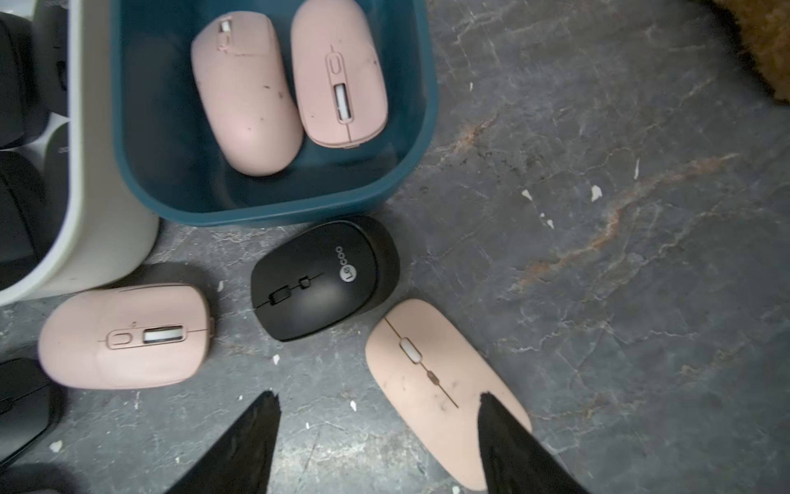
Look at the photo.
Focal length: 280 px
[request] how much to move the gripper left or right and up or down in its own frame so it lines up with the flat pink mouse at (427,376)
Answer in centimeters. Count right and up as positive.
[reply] (2.6, -4.5)
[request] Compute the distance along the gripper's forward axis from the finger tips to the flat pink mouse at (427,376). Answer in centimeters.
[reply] 4.9
